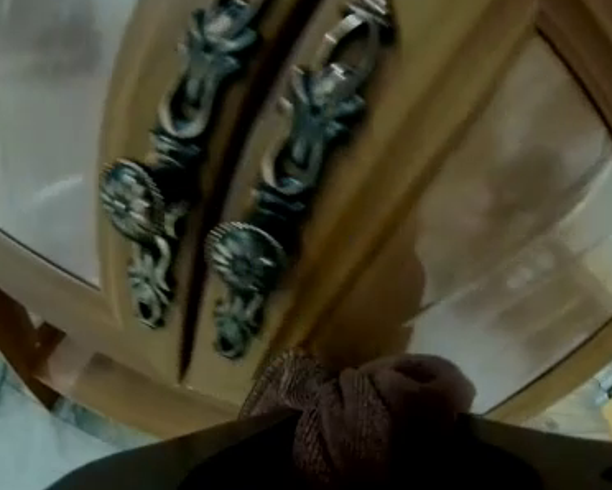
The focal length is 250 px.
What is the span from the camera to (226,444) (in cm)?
6.1

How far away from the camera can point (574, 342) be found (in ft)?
0.299

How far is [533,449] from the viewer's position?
0.110ft

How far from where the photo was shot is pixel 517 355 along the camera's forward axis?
104 millimetres

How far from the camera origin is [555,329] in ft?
0.302
